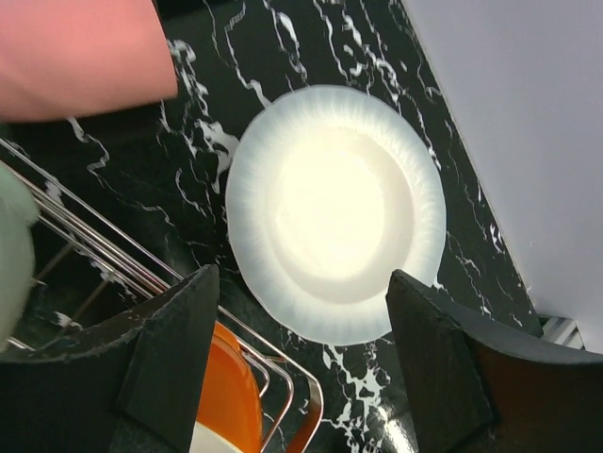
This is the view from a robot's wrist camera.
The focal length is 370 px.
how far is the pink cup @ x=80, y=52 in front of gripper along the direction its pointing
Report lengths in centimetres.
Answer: About 12.4 cm.
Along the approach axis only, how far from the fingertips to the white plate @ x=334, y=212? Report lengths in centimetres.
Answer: About 14.2 cm.
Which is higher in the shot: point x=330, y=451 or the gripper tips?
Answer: The gripper tips.
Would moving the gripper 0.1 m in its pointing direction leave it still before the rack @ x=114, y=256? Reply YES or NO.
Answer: NO.
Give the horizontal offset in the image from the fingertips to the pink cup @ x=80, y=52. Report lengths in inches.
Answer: Left: 4.8 in.
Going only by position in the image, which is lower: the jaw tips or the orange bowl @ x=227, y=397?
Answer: The orange bowl @ x=227, y=397.
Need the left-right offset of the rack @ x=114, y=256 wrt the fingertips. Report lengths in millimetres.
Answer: Left: 133 mm.
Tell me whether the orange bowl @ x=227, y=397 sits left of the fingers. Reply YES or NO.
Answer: YES.
